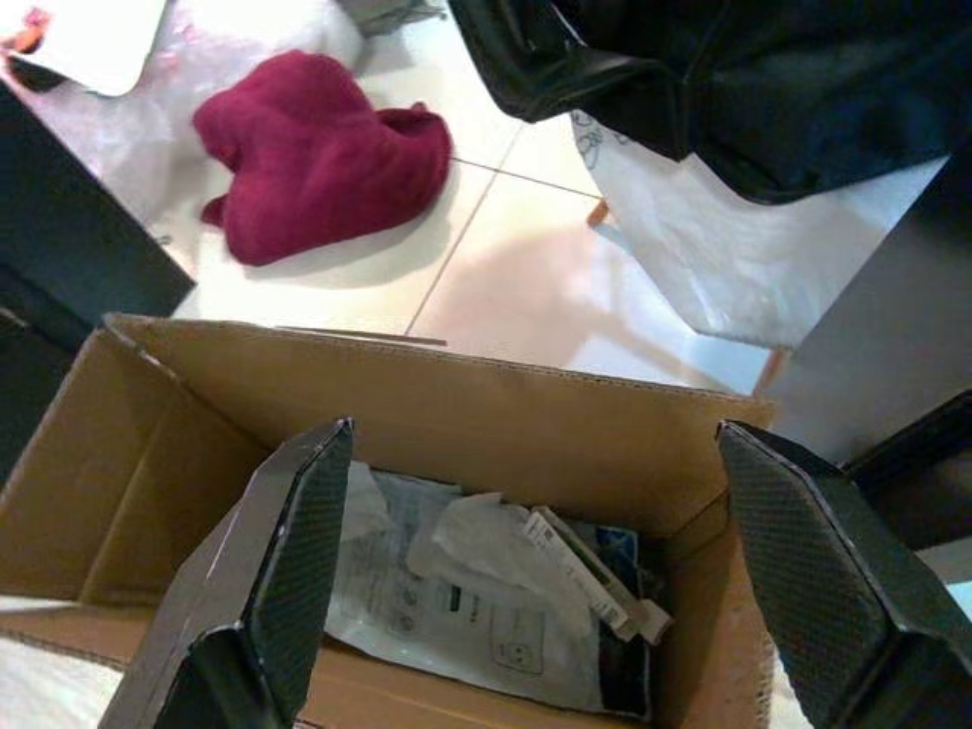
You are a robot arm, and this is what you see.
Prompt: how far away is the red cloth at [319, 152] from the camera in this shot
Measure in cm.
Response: 85.9

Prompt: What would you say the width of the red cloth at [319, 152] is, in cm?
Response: 34.0

